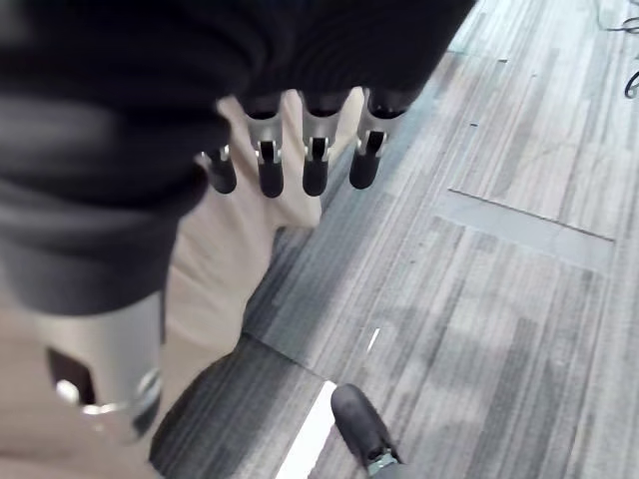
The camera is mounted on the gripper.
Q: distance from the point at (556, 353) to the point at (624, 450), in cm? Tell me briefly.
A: The real-world distance between the point at (556, 353) and the point at (624, 450) is approximately 15.2 cm.
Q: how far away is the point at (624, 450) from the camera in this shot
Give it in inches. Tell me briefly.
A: Relative to the camera, the point at (624, 450) sits at a depth of 17.7 in.
